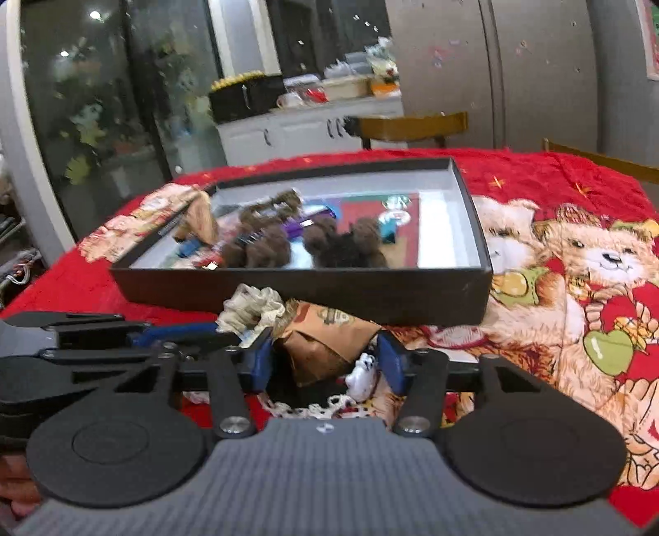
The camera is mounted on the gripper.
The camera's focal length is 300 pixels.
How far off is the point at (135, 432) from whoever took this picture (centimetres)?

Approx. 4.6 centimetres.

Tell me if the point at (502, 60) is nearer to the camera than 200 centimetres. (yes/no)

Yes.

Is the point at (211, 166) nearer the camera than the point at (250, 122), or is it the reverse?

The point at (250, 122).

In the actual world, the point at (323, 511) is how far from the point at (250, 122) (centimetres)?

Approx. 210.8 centimetres.

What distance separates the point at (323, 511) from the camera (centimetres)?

Approx. 3.5 centimetres.

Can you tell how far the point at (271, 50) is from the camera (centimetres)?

Approx. 189.6 centimetres.

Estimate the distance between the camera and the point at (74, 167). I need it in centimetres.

Approx. 116.5 centimetres.

